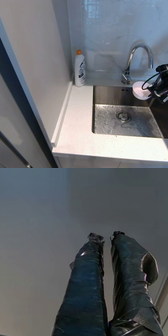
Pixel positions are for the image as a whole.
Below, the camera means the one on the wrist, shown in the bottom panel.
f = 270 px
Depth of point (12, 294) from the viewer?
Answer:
12 in
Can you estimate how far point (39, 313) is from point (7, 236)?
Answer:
5 in
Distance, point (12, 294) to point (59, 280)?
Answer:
3 in
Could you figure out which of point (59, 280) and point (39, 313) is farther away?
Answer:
point (39, 313)
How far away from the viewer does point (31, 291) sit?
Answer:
11 in
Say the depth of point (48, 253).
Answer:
9 in
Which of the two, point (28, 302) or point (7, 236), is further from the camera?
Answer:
point (28, 302)
